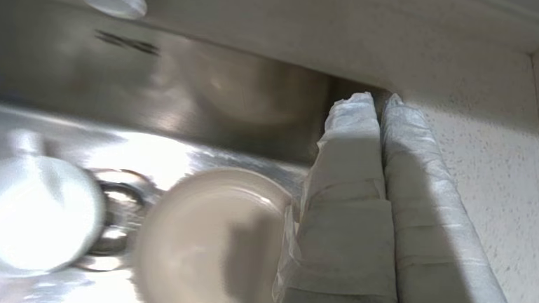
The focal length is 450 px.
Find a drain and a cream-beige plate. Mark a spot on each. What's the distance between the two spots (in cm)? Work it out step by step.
Drain: at (129, 190), depth ~ 51.4 cm
Cream-beige plate: at (207, 253), depth ~ 51.6 cm
Gap in the image plane ~ 11.4 cm
Depth gap = 51.6 - 51.4 = 0.2 cm
Straight-line distance = sqrt(gap in the image plane**2 + depth gap**2) = sqrt(11.4**2 + 0.2**2) = 11.4 cm
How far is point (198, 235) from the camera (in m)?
0.520
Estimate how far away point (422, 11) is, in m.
0.454
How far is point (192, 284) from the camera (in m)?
0.499
